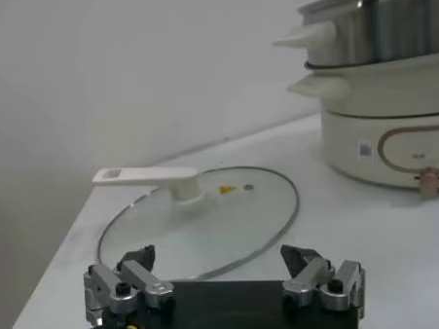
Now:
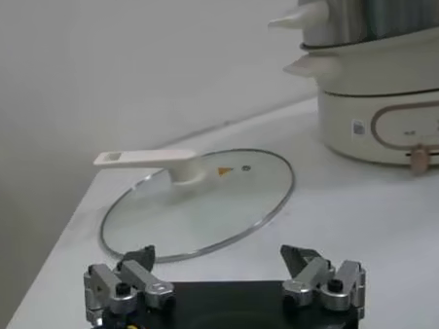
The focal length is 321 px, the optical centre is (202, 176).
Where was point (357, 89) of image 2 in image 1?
[364, 110]
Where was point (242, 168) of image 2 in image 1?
[245, 188]
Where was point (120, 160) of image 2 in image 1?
[120, 177]
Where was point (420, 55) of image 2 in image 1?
[430, 79]
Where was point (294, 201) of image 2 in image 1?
[299, 224]
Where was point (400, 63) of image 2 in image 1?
[409, 86]
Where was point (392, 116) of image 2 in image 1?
[400, 138]
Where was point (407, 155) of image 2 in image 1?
[416, 178]
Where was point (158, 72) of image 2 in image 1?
[159, 88]
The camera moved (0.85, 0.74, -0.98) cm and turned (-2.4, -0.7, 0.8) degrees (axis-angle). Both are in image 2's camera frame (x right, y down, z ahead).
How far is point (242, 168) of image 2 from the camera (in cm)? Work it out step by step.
Same point in image 1: (245, 188)
Lens distortion: small
With the camera's turn undone = (245, 188) rotated by (2.4, 0.7, -0.8) degrees = (249, 174)
Disparity in x = 249 - 242 = 7 px, too small to triangulate
Estimated depth: about 47.6 cm
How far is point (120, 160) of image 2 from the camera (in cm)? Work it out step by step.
Same point in image 1: (120, 177)
Lens distortion: small
With the camera's turn undone = (120, 177) rotated by (2.4, 0.7, -0.8) degrees = (124, 165)
Disparity in y = 165 - 160 = 5 px, too small to triangulate
Estimated depth: about 43.8 cm
